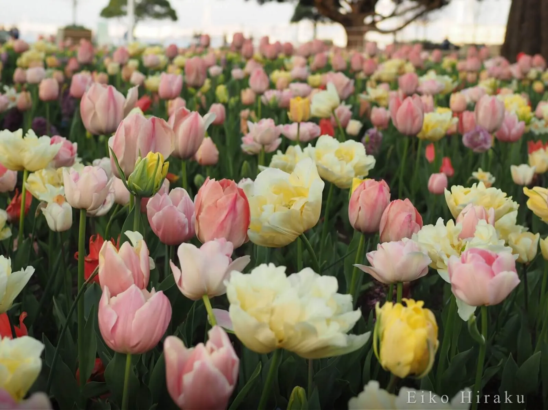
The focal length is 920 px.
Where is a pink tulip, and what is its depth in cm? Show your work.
Location: (206, 268)
Edge pixels: (175, 282), (247, 255)
Span in pixels = √((247 - 175)² + (282 - 255)²) = 77 px
Physical span ≈ 8.1 cm
Depth = focal length × physical span / span in pixels = 920 × 8.1 / 77 = 96.8 cm
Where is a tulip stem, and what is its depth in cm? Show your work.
Location: (80, 288)
Edge pixels: (80, 386), (82, 209)
Span in pixels = √((82 - 80)² + (386 - 209)²) = 177 px
Physical span ≈ 23.2 cm
Depth = focal length × physical span / span in pixels = 920 × 23.2 / 177 = 120.6 cm
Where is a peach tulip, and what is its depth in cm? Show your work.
Location: (397, 262)
Edge pixels: (354, 265), (431, 260)
Span in pixels = √((431 - 354)² + (265 - 260)²) = 77 px
Physical span ≈ 8.9 cm
Depth = focal length × physical span / span in pixels = 920 × 8.9 / 77 = 106.3 cm
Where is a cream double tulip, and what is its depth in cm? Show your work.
Location: (292, 312)
Edge pixels: (226, 294), (369, 334)
Span in pixels = √((369 - 226)² + (334 - 294)²) = 148 px
Physical span ≈ 14.3 cm
Depth = focal length × physical span / span in pixels = 920 × 14.3 / 148 = 88.9 cm
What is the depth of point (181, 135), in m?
1.372
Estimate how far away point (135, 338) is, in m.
0.917
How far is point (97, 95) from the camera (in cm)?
151.0
